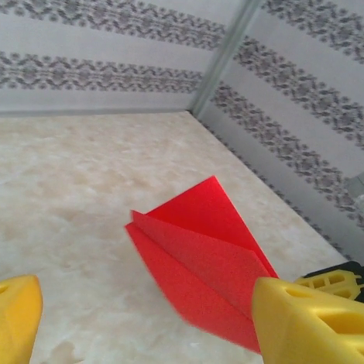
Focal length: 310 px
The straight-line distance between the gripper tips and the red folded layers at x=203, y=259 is 14 cm.
